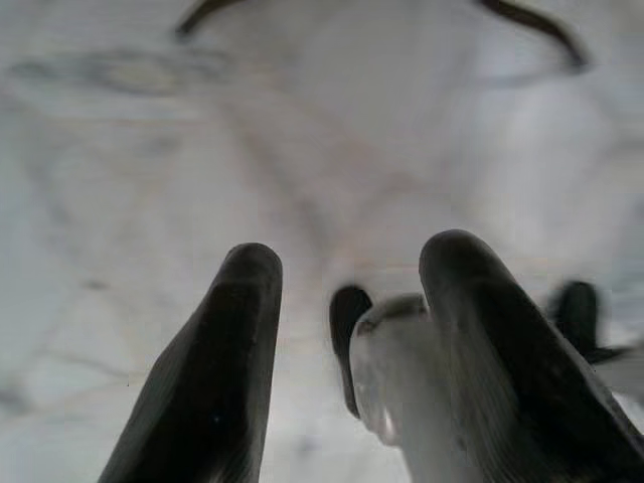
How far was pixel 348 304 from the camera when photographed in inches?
21.40

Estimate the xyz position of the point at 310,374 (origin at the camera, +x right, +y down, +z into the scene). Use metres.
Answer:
(-0.022, 0.181, 0.552)

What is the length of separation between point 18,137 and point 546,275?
0.879 m

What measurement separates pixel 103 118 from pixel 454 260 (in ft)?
2.445

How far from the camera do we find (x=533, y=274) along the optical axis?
0.581 meters

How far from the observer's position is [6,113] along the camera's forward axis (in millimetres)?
695

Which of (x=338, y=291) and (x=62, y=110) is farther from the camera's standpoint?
(x=62, y=110)

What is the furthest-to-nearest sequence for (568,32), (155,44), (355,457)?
1. (155,44)
2. (568,32)
3. (355,457)

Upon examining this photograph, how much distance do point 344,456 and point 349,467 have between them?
16 mm

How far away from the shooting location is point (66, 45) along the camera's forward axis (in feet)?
2.264

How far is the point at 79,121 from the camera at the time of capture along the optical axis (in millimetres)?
684

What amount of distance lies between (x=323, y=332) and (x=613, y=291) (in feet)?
1.346

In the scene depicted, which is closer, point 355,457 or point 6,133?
point 355,457

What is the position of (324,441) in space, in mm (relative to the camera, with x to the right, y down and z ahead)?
(-2, 269, 546)

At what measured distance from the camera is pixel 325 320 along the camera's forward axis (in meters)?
0.560

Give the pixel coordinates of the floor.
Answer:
[303,151]

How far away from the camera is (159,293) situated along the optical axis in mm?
616

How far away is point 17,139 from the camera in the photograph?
692mm
